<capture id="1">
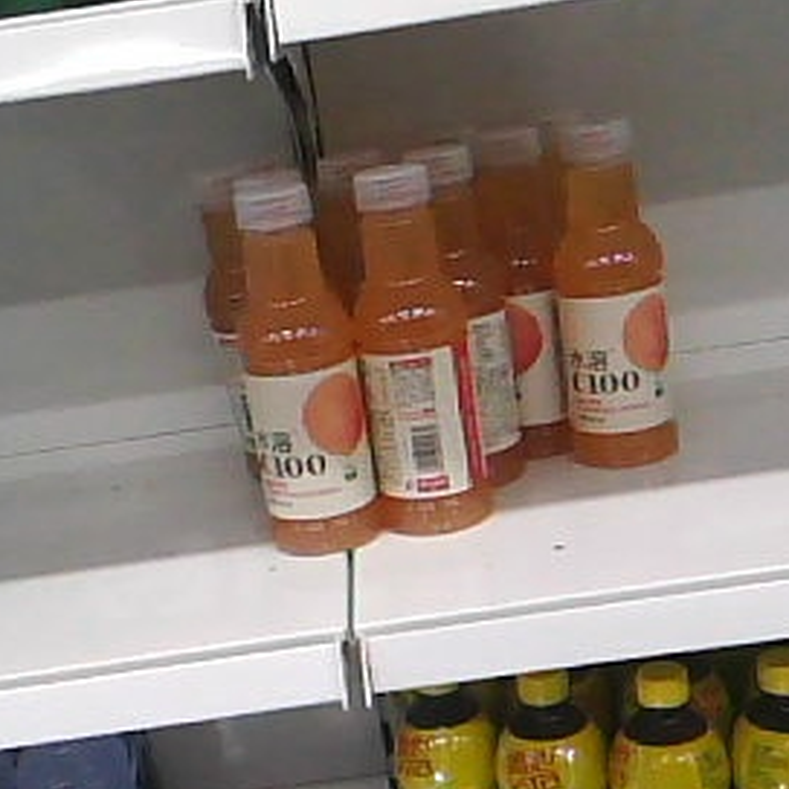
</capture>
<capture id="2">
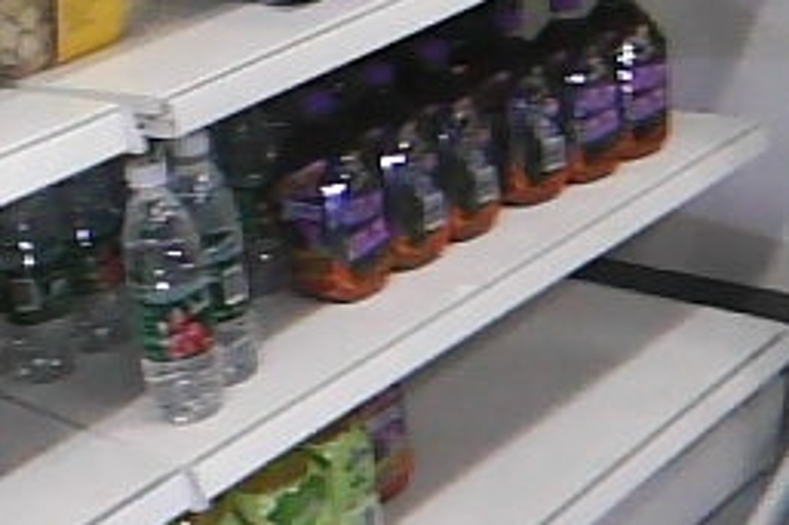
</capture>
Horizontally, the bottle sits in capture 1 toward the right.
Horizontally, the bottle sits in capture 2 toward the left.
